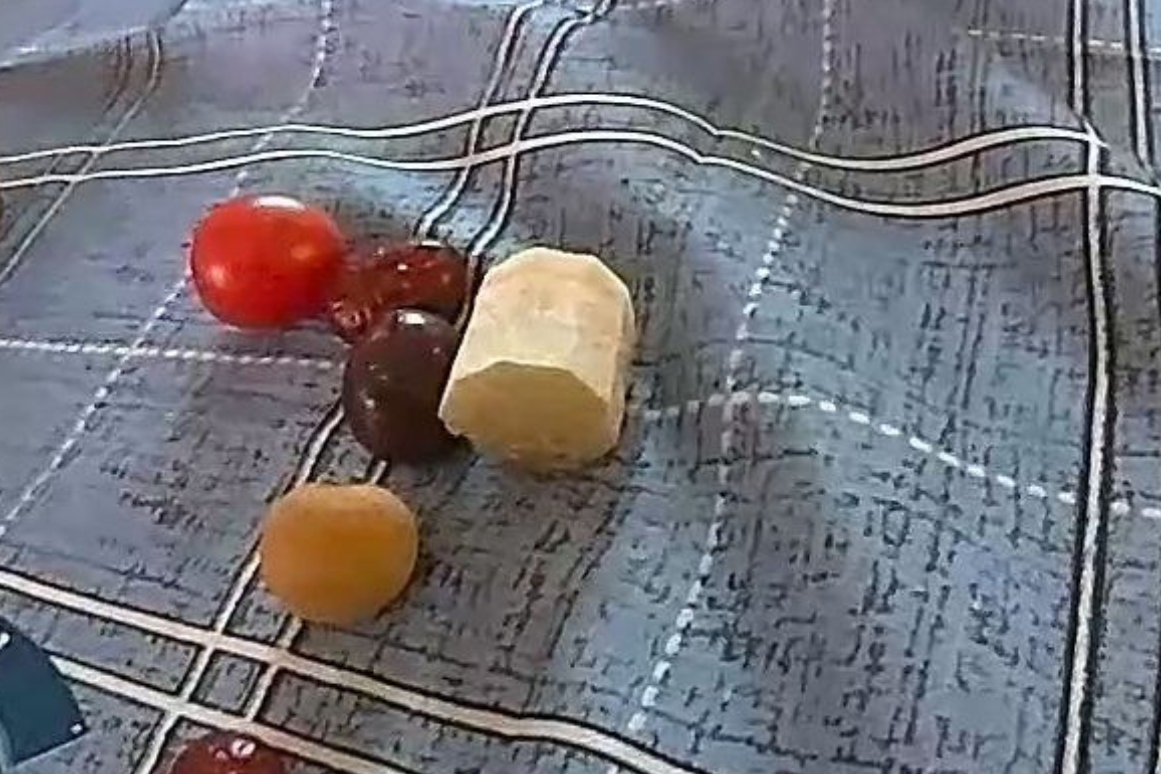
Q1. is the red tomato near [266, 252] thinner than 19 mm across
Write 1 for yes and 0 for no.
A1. 0

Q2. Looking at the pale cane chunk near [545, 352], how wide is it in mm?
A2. 30 mm

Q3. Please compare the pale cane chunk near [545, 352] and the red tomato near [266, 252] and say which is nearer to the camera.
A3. the pale cane chunk

